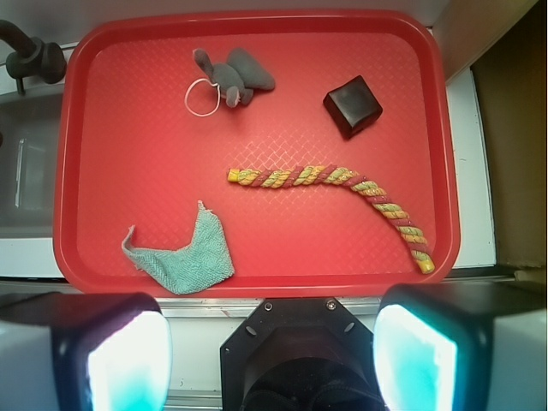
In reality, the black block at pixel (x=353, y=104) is 4.7 cm wide.
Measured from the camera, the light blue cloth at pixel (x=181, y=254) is 29.0 cm away.
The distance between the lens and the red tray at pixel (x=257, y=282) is 29.2 cm.
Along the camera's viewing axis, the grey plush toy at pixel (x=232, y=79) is 28.7 cm out.
